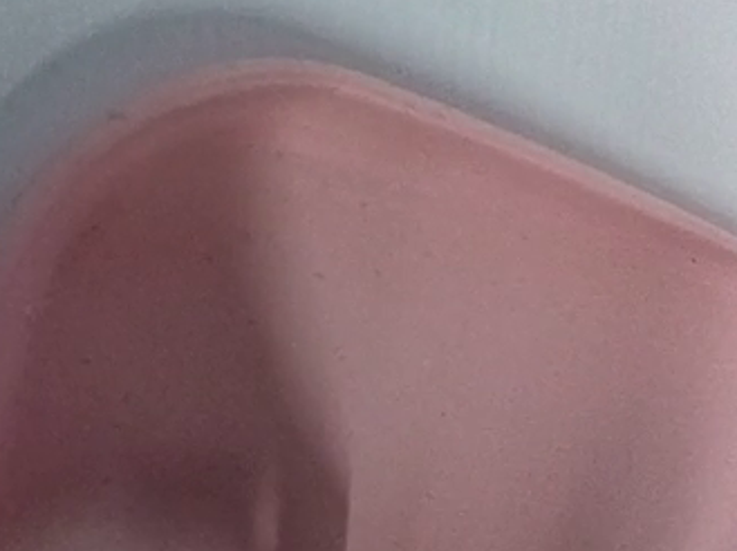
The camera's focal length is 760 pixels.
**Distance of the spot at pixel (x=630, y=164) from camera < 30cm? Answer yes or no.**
yes

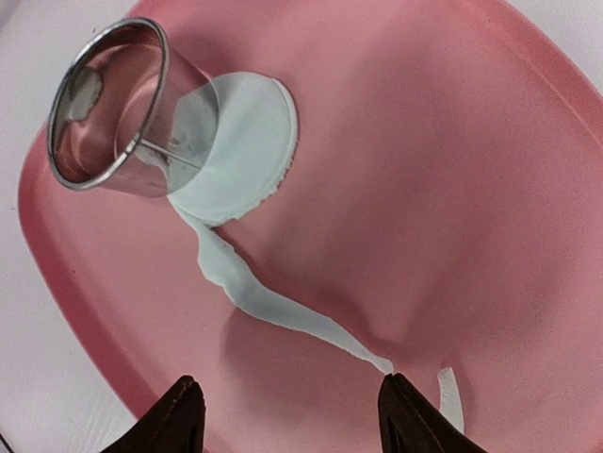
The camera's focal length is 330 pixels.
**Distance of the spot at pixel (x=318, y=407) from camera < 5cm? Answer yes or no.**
no

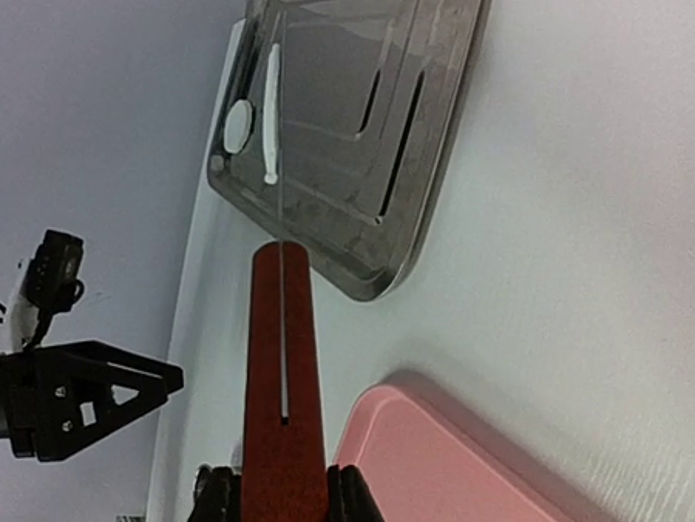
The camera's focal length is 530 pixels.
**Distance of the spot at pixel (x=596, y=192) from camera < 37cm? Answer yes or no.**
yes

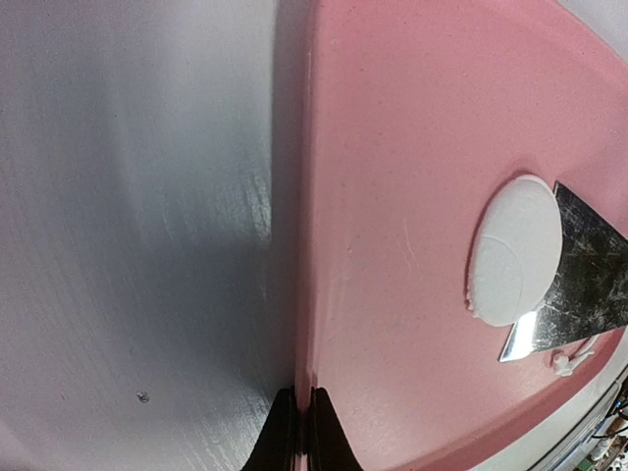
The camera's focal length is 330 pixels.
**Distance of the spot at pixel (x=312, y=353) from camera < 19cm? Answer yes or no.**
yes

